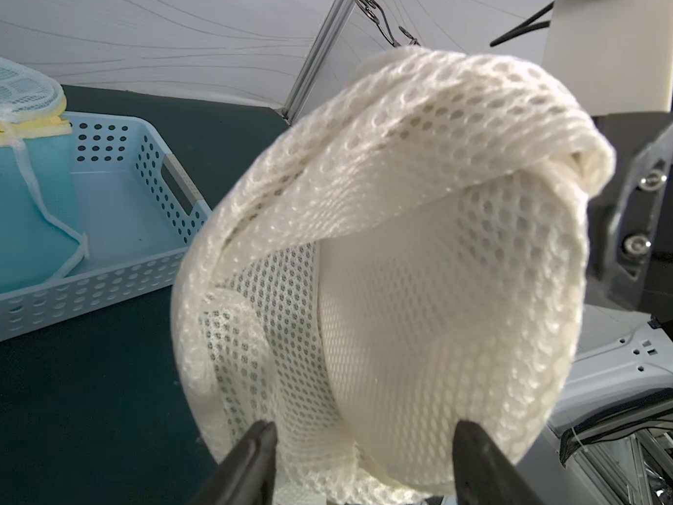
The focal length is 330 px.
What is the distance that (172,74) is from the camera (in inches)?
26.23

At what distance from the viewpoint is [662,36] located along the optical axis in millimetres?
101

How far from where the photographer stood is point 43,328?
346mm

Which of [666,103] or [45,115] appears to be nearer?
[666,103]

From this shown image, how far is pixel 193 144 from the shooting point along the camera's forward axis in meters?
0.625

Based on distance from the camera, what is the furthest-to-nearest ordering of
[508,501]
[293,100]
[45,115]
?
1. [293,100]
2. [45,115]
3. [508,501]

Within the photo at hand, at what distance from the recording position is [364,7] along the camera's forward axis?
57.4 cm

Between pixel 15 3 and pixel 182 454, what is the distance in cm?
57.2

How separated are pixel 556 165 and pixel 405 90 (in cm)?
3.5

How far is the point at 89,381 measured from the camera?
1.111 feet

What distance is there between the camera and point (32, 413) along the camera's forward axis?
30.5cm

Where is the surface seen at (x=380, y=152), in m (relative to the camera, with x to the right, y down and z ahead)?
(0.011, -0.023, 0.079)

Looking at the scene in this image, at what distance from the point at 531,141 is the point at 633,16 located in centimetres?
9.4

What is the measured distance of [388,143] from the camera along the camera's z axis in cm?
7.8

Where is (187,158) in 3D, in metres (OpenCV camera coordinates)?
(-0.254, -0.152, 0.595)

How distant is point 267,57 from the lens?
0.765m

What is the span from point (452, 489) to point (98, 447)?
0.348 metres

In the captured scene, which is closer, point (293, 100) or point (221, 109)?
point (221, 109)

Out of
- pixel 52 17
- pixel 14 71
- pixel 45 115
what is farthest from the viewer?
pixel 52 17

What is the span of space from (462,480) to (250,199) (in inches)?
3.50

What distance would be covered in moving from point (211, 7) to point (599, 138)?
0.730 m

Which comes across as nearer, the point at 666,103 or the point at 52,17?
the point at 666,103

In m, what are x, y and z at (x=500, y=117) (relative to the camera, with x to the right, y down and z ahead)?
(0.034, -0.026, 0.066)
